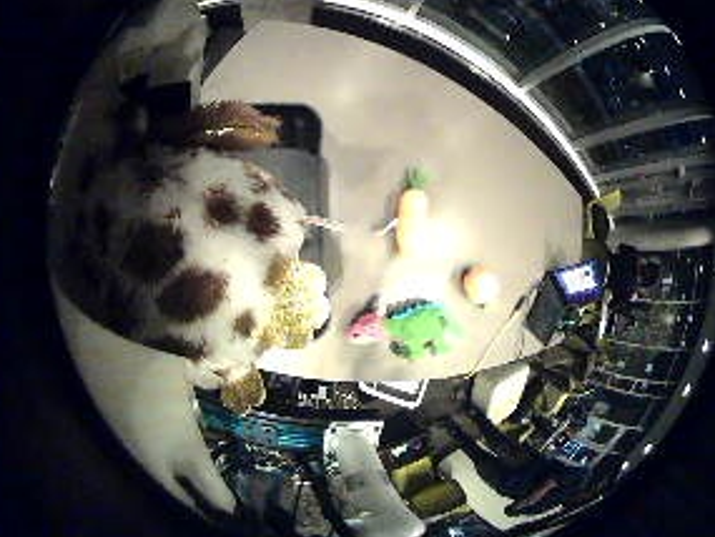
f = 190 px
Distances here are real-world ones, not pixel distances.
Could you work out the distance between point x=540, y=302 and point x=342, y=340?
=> 774 millimeters
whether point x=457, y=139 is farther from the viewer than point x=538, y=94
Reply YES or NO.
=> NO
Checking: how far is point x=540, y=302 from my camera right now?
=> 552 millimeters
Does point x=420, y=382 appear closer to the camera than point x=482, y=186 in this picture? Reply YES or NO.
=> NO
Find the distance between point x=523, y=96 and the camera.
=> 772 millimeters
